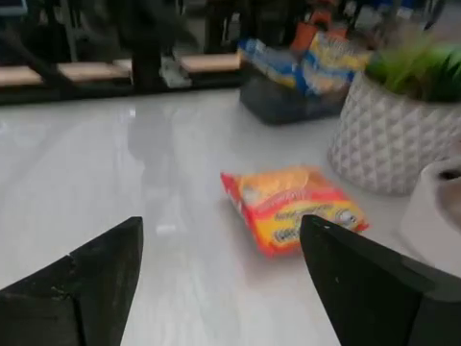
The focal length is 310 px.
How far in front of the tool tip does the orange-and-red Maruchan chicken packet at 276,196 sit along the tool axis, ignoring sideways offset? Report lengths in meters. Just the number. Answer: 0.220
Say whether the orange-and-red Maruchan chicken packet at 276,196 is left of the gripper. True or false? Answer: False
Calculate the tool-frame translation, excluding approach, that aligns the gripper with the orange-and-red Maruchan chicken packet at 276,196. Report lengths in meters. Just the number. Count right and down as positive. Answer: (0.084, 0.089)
